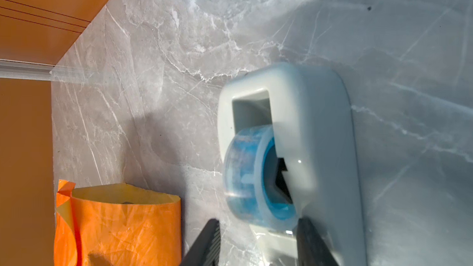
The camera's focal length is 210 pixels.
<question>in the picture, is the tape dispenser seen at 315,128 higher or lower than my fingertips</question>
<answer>higher</answer>
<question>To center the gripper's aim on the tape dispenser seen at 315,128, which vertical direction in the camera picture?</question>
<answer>up</answer>
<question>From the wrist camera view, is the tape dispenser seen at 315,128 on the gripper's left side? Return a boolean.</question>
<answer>false</answer>
